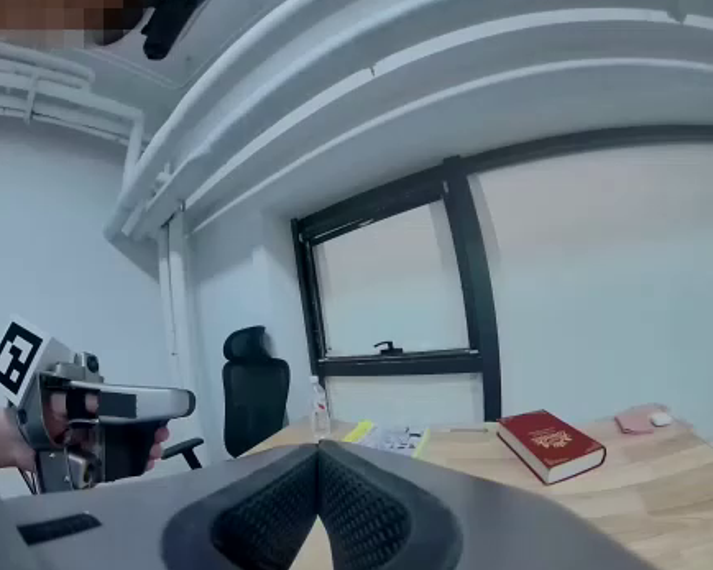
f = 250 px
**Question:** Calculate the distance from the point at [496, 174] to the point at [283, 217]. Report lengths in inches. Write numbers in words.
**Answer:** forty-six inches

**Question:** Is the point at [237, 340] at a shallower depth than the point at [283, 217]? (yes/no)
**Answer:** yes

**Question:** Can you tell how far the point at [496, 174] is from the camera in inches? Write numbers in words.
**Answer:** forty-three inches

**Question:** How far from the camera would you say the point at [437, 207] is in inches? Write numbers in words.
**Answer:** forty-seven inches

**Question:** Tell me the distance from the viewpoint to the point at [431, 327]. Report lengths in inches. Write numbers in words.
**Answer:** forty-seven inches

